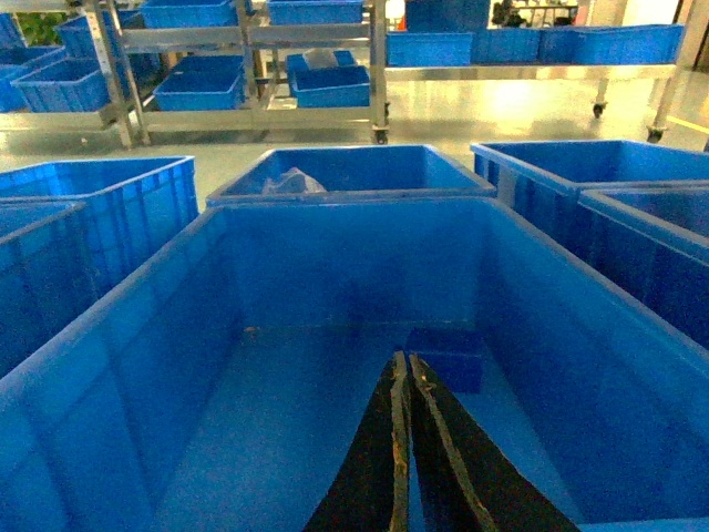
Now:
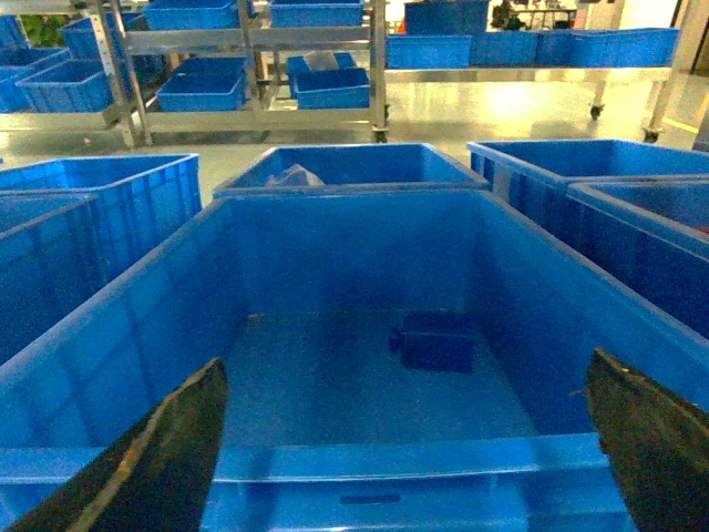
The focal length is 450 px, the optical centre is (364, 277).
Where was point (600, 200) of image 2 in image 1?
[615, 208]
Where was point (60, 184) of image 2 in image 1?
[51, 189]
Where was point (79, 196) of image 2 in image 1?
[65, 205]
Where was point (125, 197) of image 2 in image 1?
[116, 204]
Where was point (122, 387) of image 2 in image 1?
[99, 427]
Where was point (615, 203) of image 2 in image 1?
[630, 212]
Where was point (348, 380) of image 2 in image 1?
[349, 402]
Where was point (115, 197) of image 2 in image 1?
[105, 204]
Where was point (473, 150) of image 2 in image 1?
[477, 151]
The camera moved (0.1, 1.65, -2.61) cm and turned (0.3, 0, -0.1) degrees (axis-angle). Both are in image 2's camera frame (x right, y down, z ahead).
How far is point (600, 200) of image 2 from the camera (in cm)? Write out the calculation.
In image 1: (615, 208)
Lens distortion: small
Corrected for the turn = (615, 208) rotated by (-0.3, 0, 0.1) degrees = (615, 211)
Parallax in x = 615 − 600 = 15 px
Pixels from centre = 615 − 364 = 251 px
Depth = (focal length × move right − pixels from centre × move ahead) / parallax = (450 × 0.1 − 251 × (-2.61)) / 15 = (45 − (-655.11)) / 15 = 700.11 / 15 = 46.7 cm
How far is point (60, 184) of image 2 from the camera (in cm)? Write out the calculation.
In image 1: (51, 189)
Lens distortion: small
Corrected for the turn = (51, 189) rotated by (-0.3, 0, 0.1) degrees = (51, 191)
Parallax in x = 51 − 60 = -9 px, too small to triangulate
Estimated depth ≈ 95.0 cm
